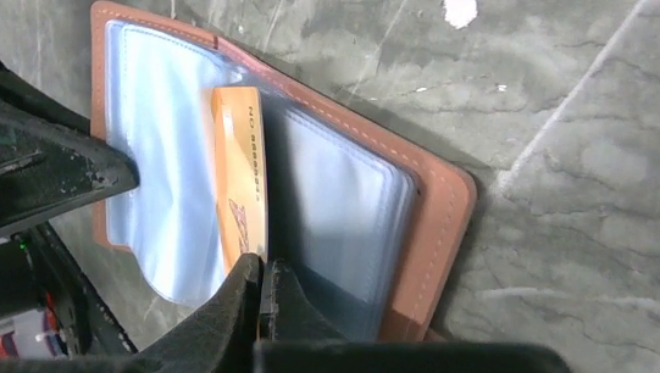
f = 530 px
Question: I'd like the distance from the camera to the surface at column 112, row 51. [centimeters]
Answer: 18.9 cm

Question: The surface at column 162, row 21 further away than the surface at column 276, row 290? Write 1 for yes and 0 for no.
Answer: 1

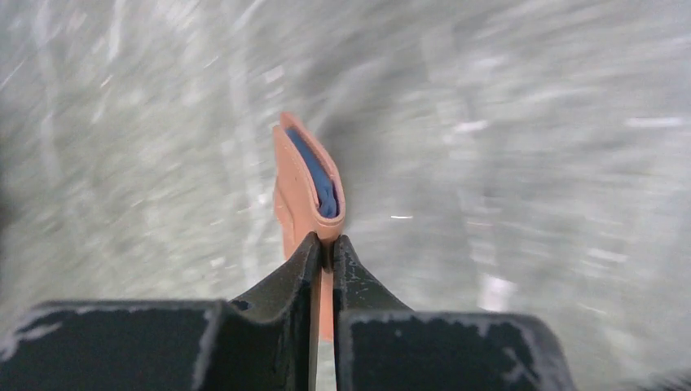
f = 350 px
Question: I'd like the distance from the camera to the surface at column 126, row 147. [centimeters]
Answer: 24.0 cm

